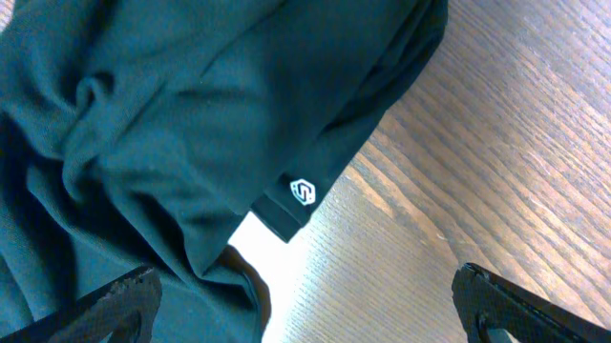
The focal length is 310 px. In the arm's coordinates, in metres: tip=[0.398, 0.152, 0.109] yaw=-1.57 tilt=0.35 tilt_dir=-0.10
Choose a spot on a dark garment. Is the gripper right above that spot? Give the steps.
Dark garment: at (185, 103)
Going straight down, the gripper lands at: (300, 205)
Gap right in the image ~ -0.067 m
Gap up in the image ~ 0.064 m
Image right, in the arm's axes = (cos(yaw), sin(yaw)) = (cos(-1.57), sin(-1.57)) = (0.001, -1.000)
Image up, in the arm's axes = (-sin(yaw), cos(yaw)) = (1.000, 0.001)
Move = gap right * image right + gap up * image up = -0.067 * (0.001, -1.000) + 0.064 * (1.000, 0.001) = (0.064, 0.067) m
New position = tip + move = (0.398, 0.152) + (0.064, 0.067) = (0.462, 0.219) m
Length of the move = sqrt(0.064**2 + 0.067**2) = 0.093 m
Lined up (within 0.02 m)? 0.093 >= 0.02, so no
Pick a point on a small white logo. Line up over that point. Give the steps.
Small white logo: at (304, 190)
Going straight down, the gripper lands at: (300, 205)
Gap right in the image ~ 0.002 m
Gap up in the image ~ 0.010 m
Image right, in the arm's axes = (cos(yaw), sin(yaw)) = (cos(-1.57), sin(-1.57)) = (0.001, -1.000)
Image up, in the arm's axes = (-sin(yaw), cos(yaw)) = (1.000, 0.001)
Move = gap right * image right + gap up * image up = 0.002 * (0.001, -1.000) + 0.010 * (1.000, 0.001) = (0.010, -0.002) m
New position = tip + move = (0.398, 0.152) + (0.010, -0.002) = (0.408, 0.150) m
Length of the move = sqrt(0.010**2 + (-0.002)**2) = 0.010 m
Lined up already (within 0.02 m)? 0.010 < 0.02, so yes
